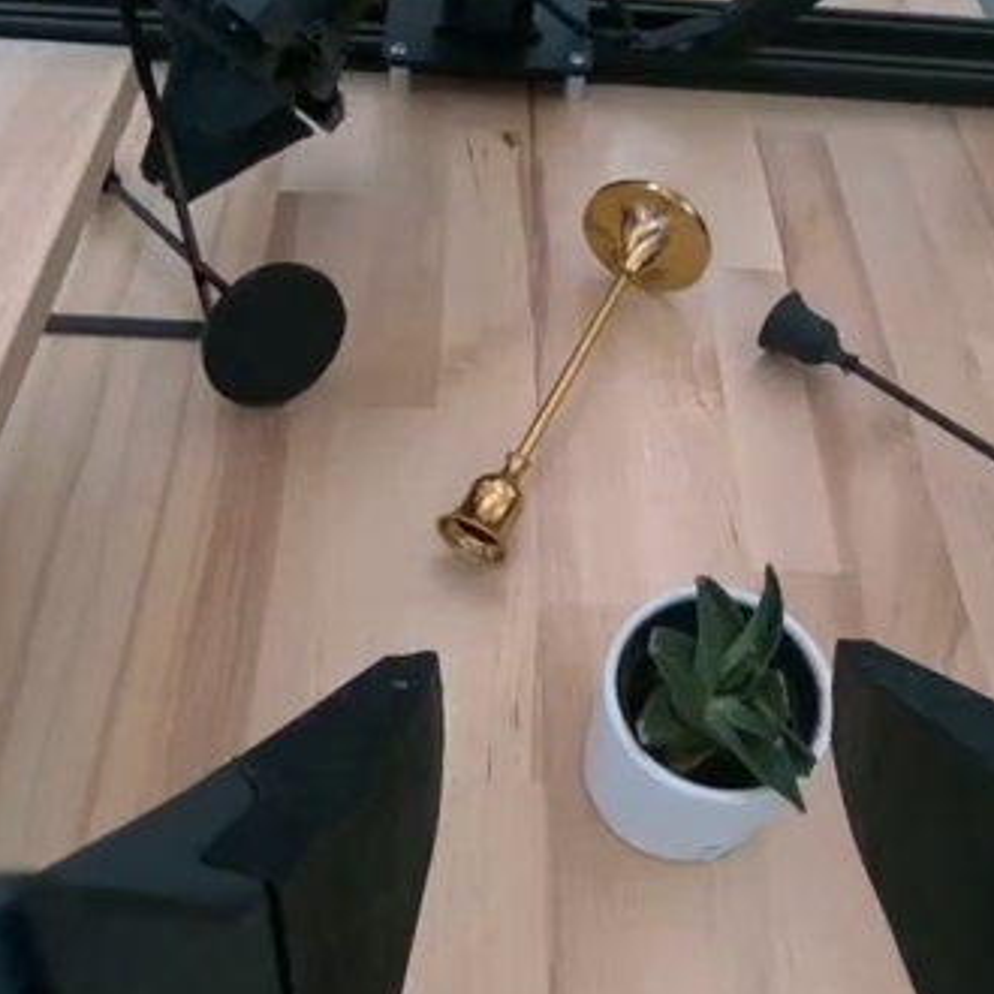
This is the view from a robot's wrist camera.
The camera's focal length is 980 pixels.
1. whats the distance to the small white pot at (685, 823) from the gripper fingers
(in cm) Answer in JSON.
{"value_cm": 22.5}
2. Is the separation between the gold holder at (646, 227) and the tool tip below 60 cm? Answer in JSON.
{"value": true}
